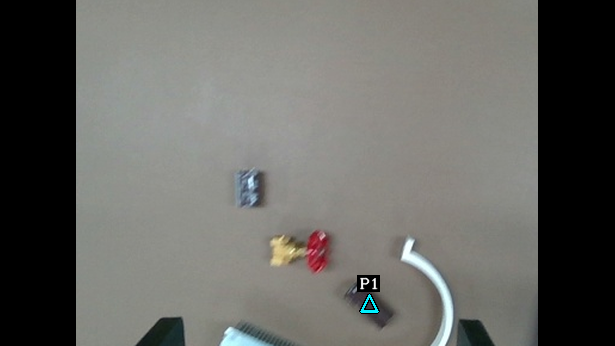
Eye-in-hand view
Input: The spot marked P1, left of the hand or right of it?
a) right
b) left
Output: a
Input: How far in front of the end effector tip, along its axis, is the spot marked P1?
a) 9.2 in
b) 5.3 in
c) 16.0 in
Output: c
